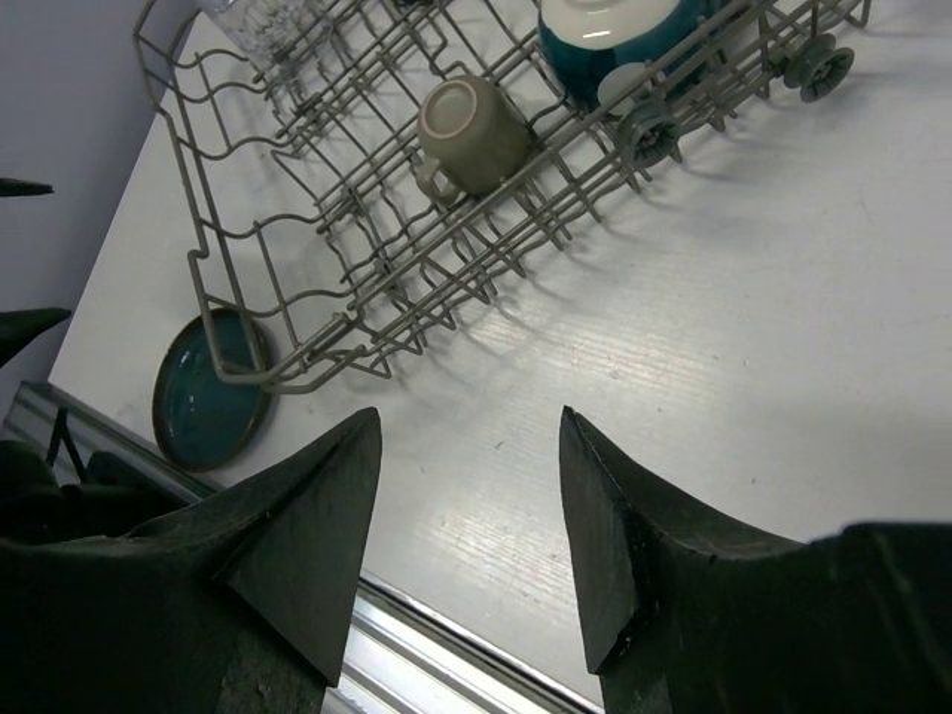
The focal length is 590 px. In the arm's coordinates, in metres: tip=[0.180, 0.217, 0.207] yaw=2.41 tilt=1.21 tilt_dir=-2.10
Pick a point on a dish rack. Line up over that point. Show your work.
Dish rack: pixel (322, 244)
Going straight down, the gripper lands at: (657, 479)
Gap right in the picture ≈ -0.257 m
Gap up in the picture ≈ 0.199 m
Picture right, in the arm's axes = (cos(yaw), sin(yaw)) = (cos(2.41), sin(2.41)) = (-0.744, 0.668)
Picture up, in the arm's axes = (-sin(yaw), cos(yaw)) = (-0.668, -0.744)
Move = gap right * picture right + gap up * picture up = -0.257 * (-0.744, 0.668) + 0.199 * (-0.668, -0.744) = (0.058, -0.320) m
Target = tip + move = (0.180, 0.217) + (0.058, -0.320) = (0.238, -0.103) m
Distance to move = sqrt(0.058^2 + (-0.320)^2) = 0.325 m
Lined up before the move (within 0.02 m)? 0.325 >= 0.02, so no
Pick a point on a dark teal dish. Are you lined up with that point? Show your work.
Dark teal dish: pixel (206, 417)
Going straight down, the gripper lands at: (657, 479)
Gap right in the picture ≈ -0.370 m
Gap up in the picture ≈ 0.065 m
Picture right, in the arm's axes = (cos(yaw), sin(yaw)) = (cos(2.41), sin(2.41)) = (-0.744, 0.668)
Picture up, in the arm's axes = (-sin(yaw), cos(yaw)) = (-0.668, -0.744)
Move = gap right * picture right + gap up * picture up = -0.370 * (-0.744, 0.668) + 0.065 * (-0.668, -0.744) = (0.232, -0.296) m
Target = tip + move = (0.180, 0.217) + (0.232, -0.296) = (0.412, -0.079) m
Distance to move = sqrt(0.232^2 + (-0.296)^2) = 0.376 m
Lined up (within 0.02 m)? 0.376 >= 0.02, so no
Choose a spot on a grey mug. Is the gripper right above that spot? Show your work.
Grey mug: pixel (473, 134)
Going straight down, the gripper lands at: (657, 479)
Gap right in the picture ≈ -0.079 m
Gap up in the picture ≈ 0.206 m
Picture right, in the arm's axes = (cos(yaw), sin(yaw)) = (cos(2.41), sin(2.41)) = (-0.744, 0.668)
Picture up, in the arm's axes = (-sin(yaw), cos(yaw)) = (-0.668, -0.744)
Move = gap right * picture right + gap up * picture up = -0.079 * (-0.744, 0.668) + 0.206 * (-0.668, -0.744) = (-0.079, -0.206) m
Target = tip + move = (0.180, 0.217) + (-0.079, -0.206) = (0.101, 0.011) m
Distance to move = sqrt((-0.079)^2 + (-0.206)^2) = 0.221 m
Lined up (within 0.02 m)? 0.221 >= 0.02, so no
